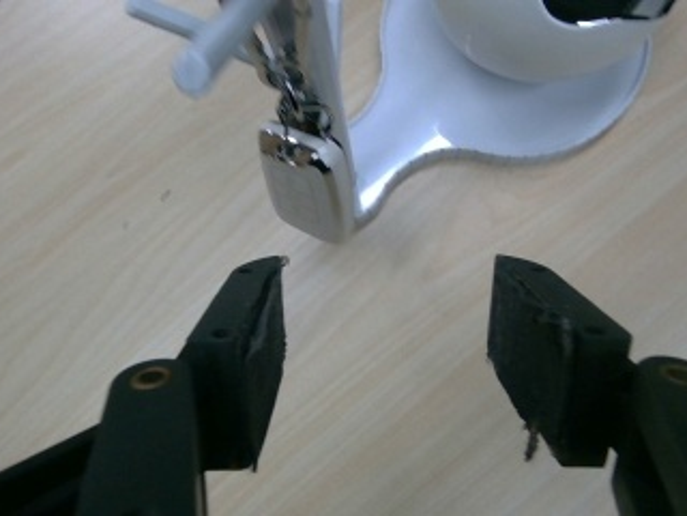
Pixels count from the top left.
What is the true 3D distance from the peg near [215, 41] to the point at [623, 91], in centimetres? ~28.6 cm
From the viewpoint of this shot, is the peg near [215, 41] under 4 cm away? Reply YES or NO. NO
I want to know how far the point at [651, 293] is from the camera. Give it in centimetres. The depth is 27.6 cm.
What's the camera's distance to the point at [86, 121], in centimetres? Close to 32.6 cm.
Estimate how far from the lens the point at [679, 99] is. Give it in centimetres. About 29.4 cm.
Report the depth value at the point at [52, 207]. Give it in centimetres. Around 31.8 cm.
